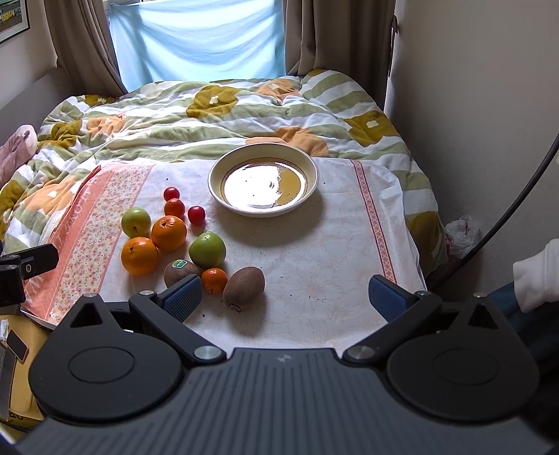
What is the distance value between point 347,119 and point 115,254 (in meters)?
0.998

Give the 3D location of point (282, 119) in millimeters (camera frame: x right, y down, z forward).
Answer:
(-1, -367, 964)

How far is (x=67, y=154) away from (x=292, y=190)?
3.709ft

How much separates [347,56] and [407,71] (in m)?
0.338

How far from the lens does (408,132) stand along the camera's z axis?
1.188 meters

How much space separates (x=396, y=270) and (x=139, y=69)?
1894mm

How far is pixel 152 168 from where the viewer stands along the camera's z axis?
21.29 inches

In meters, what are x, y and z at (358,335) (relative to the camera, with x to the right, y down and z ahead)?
(0.099, 0.156, 0.304)

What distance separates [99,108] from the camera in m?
1.116

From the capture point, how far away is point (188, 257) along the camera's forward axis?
385 millimetres

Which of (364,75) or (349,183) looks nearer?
(349,183)

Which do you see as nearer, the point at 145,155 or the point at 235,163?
the point at 235,163

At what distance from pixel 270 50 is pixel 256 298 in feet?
5.153

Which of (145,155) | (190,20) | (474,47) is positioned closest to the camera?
(474,47)

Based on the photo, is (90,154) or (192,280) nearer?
(192,280)

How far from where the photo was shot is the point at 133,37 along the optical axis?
1211 mm

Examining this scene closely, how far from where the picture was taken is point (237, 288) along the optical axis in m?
0.315

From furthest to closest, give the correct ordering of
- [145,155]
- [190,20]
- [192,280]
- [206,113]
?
1. [190,20]
2. [206,113]
3. [145,155]
4. [192,280]

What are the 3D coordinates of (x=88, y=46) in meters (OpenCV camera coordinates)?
(-1.215, -1.058, 1.020)

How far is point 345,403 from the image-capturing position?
0.132ft

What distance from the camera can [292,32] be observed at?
1.140 meters

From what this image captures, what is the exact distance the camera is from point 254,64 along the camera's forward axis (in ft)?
4.797

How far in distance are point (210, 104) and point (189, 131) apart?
0.668 feet
